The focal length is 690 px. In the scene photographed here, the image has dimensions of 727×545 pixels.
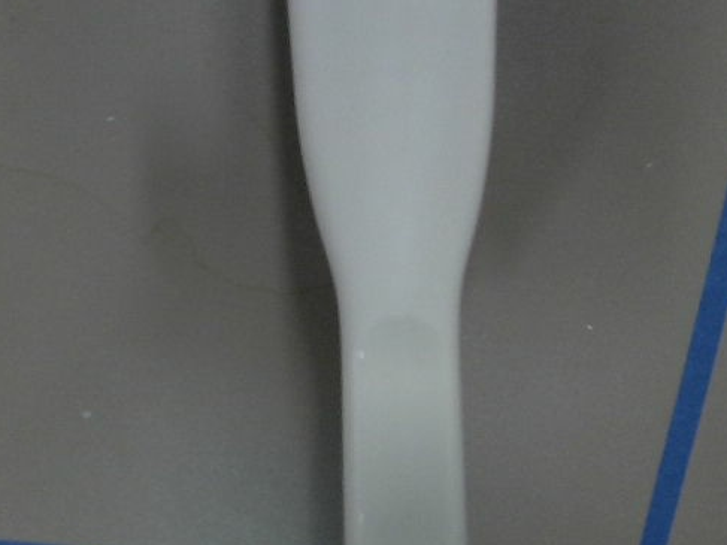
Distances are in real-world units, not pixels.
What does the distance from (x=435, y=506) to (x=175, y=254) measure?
128 mm

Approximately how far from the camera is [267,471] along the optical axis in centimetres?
24.8

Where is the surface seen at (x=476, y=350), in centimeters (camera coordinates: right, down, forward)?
(3.9, 2.7, 23.9)

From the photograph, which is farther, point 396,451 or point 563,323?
point 563,323

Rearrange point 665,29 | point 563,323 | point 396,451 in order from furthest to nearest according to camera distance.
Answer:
point 563,323, point 665,29, point 396,451

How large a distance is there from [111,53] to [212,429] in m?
0.13

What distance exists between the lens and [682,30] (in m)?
0.21

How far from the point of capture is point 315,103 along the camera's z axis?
0.485ft

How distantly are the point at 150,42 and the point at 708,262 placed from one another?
0.19 meters

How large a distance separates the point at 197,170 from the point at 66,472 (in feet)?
0.40

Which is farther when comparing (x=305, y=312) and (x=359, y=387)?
(x=305, y=312)

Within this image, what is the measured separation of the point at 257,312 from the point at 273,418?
0.129 ft

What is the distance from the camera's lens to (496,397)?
244mm

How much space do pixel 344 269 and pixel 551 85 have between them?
11.1 cm

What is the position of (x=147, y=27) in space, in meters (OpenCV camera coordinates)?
(-0.067, -0.075, 0.209)

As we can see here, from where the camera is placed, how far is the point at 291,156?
0.22 meters

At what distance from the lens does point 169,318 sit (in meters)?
0.23

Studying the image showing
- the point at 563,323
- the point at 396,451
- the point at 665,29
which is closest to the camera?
the point at 396,451

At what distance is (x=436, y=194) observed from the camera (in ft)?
0.48

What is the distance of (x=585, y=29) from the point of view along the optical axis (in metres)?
0.21

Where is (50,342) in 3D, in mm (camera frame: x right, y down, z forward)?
(-107, 24, 234)

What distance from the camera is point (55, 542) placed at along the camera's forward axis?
25.3cm

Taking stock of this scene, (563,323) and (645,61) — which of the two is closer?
(645,61)
